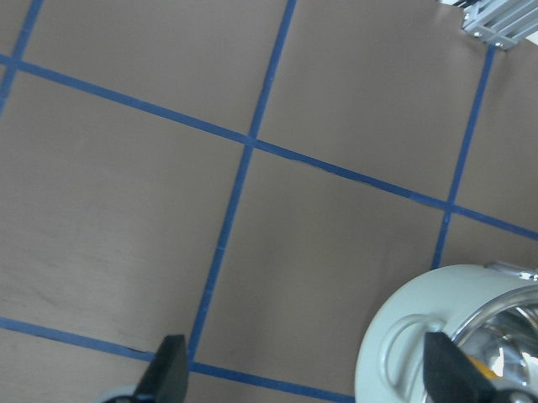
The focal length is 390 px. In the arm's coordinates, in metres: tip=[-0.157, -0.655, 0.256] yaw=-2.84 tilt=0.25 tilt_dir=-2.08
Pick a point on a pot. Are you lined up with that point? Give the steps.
Pot: at (508, 342)
Where the gripper would land: (240, 273)
Gap right in the picture ≈ 0.281 m
Gap up in the picture ≈ -0.079 m
Picture right, in the arm's axes = (cos(yaw), sin(yaw)) = (cos(-2.84), sin(-2.84)) = (-0.955, -0.297)
Picture up, in the arm's axes = (-sin(yaw), cos(yaw)) = (0.297, -0.955)
Move = gap right * picture right + gap up * picture up = 0.281 * (-0.955, -0.297) + (-0.079) * (0.297, -0.955) = (-0.292, -0.008) m
Target = tip + move = (-0.157, -0.655) + (-0.292, -0.008) = (-0.449, -0.663) m
Length of the move = sqrt((-0.292)^2 + (-0.008)^2) = 0.292 m
Lined up (within 0.02 m)? 0.292 >= 0.02, so no
